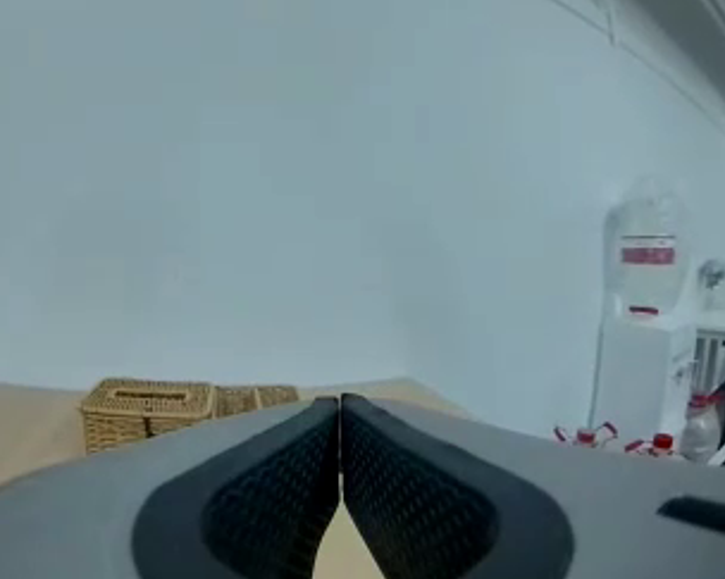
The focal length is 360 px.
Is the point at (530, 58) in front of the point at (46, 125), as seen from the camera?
no
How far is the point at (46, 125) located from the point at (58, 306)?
roughly 37.1cm
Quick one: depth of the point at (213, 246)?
roughly 69.1cm
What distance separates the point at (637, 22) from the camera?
roughly 143.5cm
